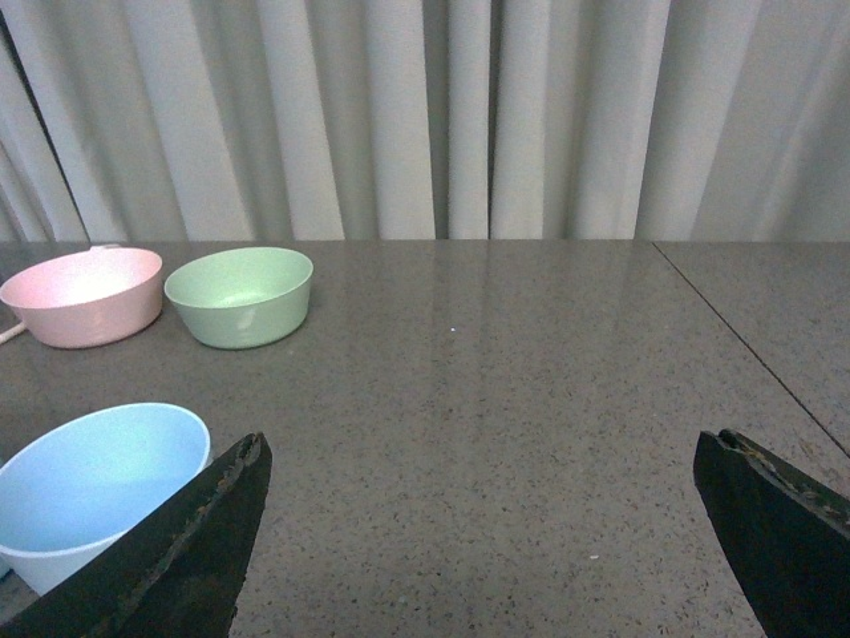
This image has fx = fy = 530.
Input: From the camera's view, if a tape measure were pulled out from the gripper to reach the light blue cup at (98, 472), which way would it extend, right or left?
Output: Left.
Input: If the gripper slid straight sideways into the light blue cup, which side of the light blue cup, as the camera sees it, would not take the hit, left or right?
Output: Left.
